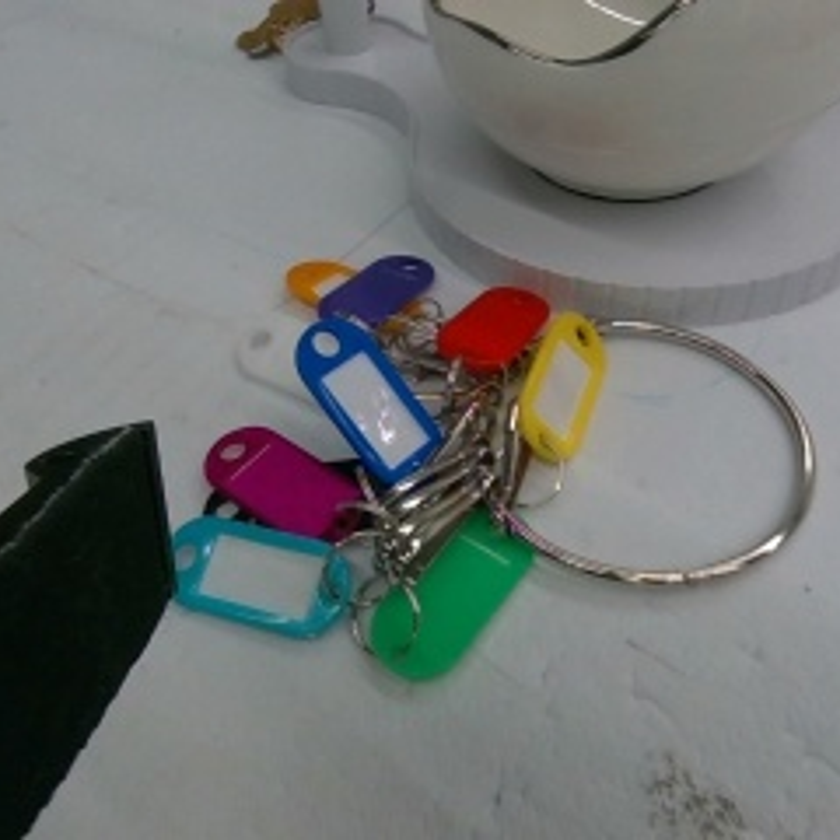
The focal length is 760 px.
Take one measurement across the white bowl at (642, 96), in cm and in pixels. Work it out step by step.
Actual size ≈ 10.5 cm
Opposite edges: (460, 99), (838, 99)
Size in pixels = 838 − 460 = 378 px
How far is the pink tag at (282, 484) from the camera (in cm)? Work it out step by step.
Actual size ≈ 2.2 cm
Opposite edges: (261, 520), (304, 448)
Size in pixels = √((304 − 261)² + (520 − 448)²) = 84 px
Depth = focal length × actual size ÷ size in pixels = 760 × 2.2 ÷ 84 = 19.9 cm
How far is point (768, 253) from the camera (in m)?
0.226
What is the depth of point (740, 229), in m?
0.234
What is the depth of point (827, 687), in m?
0.156
